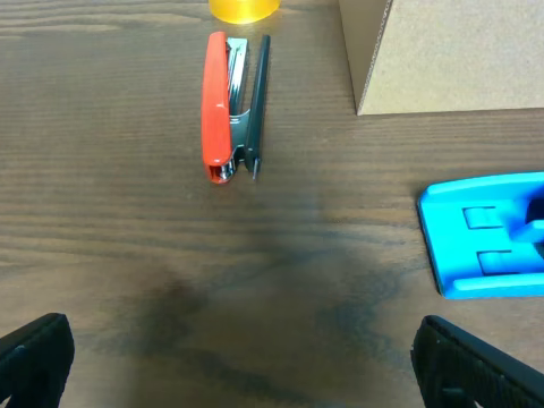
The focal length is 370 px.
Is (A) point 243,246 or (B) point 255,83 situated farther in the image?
(B) point 255,83

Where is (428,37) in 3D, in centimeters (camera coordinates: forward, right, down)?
(17.4, 7.1, -7.6)

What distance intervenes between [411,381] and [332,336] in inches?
1.43

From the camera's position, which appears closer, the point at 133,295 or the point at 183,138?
the point at 133,295

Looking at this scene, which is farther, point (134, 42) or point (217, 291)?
point (134, 42)

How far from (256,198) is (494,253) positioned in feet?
0.377

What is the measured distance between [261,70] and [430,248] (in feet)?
0.470

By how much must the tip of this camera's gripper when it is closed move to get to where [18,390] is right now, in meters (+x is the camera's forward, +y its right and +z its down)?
(-0.023, -0.044, 0.005)

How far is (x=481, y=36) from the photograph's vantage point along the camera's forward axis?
6.88 inches

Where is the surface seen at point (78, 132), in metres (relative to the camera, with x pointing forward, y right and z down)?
(0.219, -0.121, -0.045)

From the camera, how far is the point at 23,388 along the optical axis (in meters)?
0.074

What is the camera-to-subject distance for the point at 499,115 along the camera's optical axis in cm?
22.3

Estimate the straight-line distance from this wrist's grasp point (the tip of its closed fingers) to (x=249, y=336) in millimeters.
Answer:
77

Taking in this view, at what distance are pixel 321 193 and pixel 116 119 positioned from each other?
0.443 feet

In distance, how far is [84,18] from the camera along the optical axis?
0.880 ft

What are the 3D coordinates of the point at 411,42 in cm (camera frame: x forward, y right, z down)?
(17.7, 6.4, -7.5)

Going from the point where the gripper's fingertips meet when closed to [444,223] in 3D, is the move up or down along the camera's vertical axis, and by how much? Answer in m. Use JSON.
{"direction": "up", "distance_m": 0.024}

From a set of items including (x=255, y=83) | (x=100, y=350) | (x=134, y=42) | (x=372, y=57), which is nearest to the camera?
(x=100, y=350)

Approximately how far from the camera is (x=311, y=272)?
180 millimetres

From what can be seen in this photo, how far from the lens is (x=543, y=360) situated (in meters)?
0.164

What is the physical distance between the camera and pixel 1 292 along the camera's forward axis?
0.174 metres

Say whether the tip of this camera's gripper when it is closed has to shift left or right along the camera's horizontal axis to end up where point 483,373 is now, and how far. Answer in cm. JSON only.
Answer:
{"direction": "right", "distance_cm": 4.9}

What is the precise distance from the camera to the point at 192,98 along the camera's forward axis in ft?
0.757

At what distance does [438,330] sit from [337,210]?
110 mm

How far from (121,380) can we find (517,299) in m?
0.182

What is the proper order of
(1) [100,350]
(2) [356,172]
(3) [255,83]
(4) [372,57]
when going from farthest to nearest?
1. (3) [255,83]
2. (2) [356,172]
3. (4) [372,57]
4. (1) [100,350]

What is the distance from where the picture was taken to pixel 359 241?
0.615 ft
